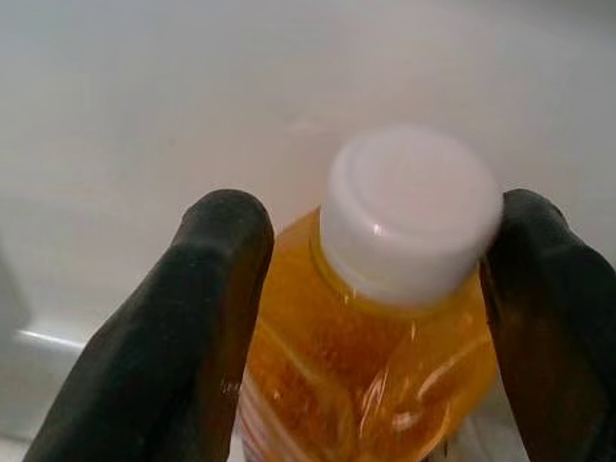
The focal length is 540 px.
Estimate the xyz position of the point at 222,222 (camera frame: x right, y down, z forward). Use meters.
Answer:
(-0.014, -0.001, 0.085)

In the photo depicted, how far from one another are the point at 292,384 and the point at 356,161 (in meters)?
0.046

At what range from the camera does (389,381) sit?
0.327 feet

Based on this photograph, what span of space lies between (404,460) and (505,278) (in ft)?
0.153

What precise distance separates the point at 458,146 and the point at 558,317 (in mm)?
37

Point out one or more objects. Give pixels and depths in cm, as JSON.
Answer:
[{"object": "orange juice bottle", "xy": [372, 375], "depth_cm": 9.9}]

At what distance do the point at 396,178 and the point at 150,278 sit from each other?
41mm

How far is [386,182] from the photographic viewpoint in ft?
0.279

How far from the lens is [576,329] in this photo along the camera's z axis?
65mm

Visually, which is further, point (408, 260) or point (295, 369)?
point (295, 369)

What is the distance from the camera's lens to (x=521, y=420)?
83 millimetres

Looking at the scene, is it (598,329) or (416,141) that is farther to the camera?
(416,141)

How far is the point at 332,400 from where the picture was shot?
0.338 ft

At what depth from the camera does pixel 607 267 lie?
75 millimetres

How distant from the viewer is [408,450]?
0.355 feet

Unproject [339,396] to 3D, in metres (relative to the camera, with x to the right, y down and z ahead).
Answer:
(0.006, 0.031, 0.102)

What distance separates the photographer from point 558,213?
91mm
